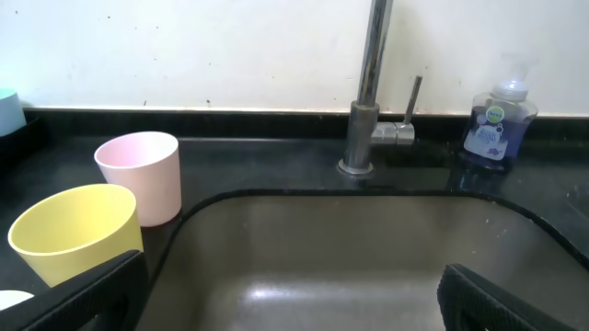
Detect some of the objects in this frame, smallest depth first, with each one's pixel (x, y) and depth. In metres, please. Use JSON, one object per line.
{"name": "yellow cup", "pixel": [70, 233], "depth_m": 0.235}
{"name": "pink cup", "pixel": [146, 163], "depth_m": 0.330}
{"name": "metal faucet", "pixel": [363, 131], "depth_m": 0.401}
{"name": "soap dispenser bottle", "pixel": [500, 119], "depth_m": 0.429}
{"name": "kitchen sink", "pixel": [257, 263], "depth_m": 0.442}

